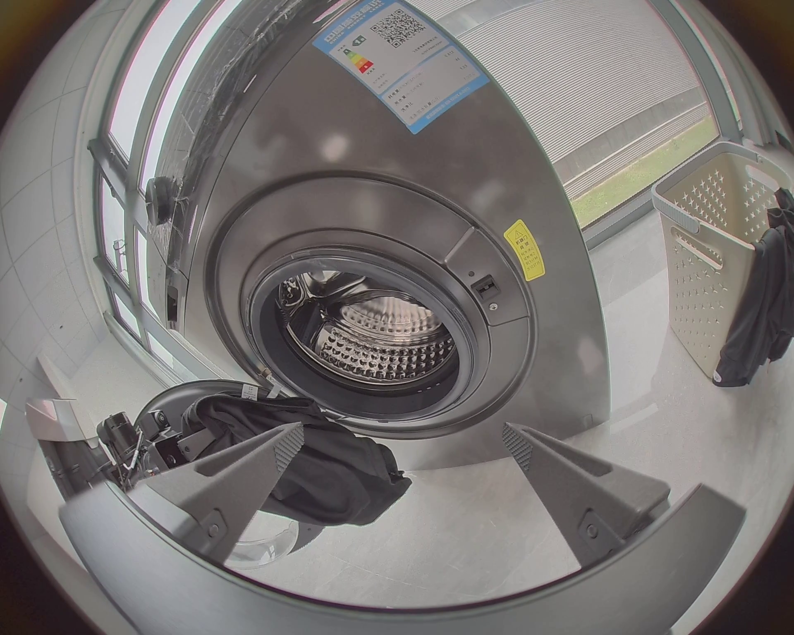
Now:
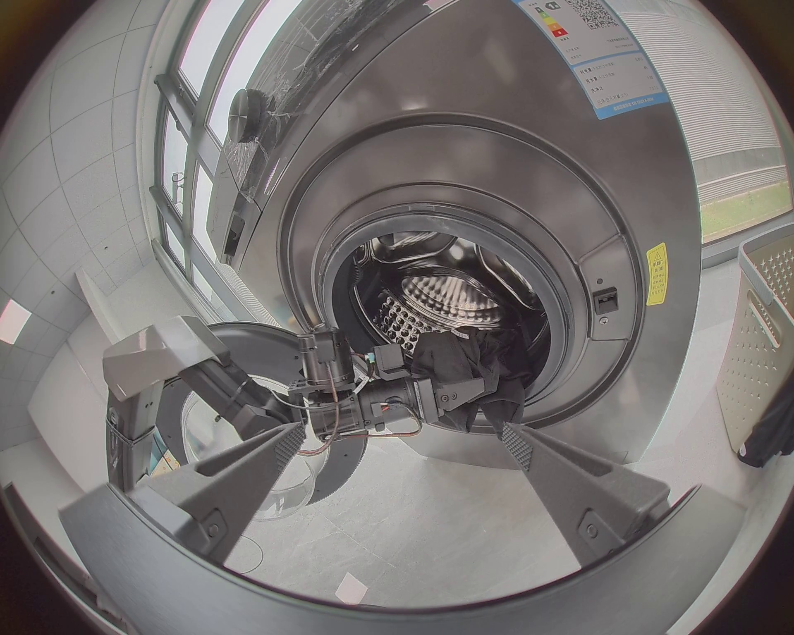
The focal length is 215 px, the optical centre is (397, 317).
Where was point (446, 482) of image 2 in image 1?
[434, 490]
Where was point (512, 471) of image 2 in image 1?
[492, 462]
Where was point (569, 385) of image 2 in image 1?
[493, 371]
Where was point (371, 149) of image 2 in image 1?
[252, 216]
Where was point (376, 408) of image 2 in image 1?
moved
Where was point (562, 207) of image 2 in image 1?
[409, 222]
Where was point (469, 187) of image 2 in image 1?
[331, 228]
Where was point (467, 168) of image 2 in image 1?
[323, 213]
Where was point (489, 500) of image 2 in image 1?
[478, 496]
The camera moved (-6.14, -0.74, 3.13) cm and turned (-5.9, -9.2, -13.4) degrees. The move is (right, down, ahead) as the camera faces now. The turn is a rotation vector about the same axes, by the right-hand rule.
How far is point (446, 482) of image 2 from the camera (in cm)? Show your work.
In image 1: (434, 490)
Lens distortion: too large to triangulate
Depth by eye ≈ 50.1 cm
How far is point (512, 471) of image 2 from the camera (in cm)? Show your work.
In image 1: (492, 462)
Lens distortion: too large to triangulate
Depth by eye ≈ 42.4 cm
